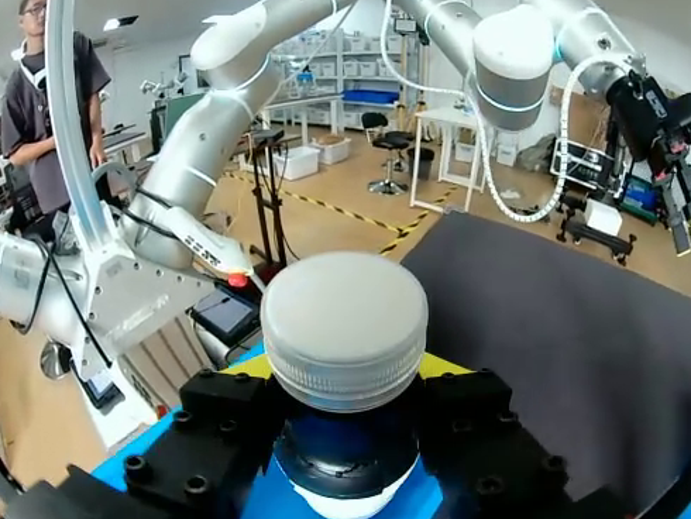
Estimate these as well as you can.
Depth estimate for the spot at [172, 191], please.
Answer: ~0.39 meters
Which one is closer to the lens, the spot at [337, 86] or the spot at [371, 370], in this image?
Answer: the spot at [371, 370]
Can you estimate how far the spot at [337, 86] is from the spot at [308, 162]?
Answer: ~2.19 meters
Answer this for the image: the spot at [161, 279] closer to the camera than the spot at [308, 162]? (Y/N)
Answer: Y
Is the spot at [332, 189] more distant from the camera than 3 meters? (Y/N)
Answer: N
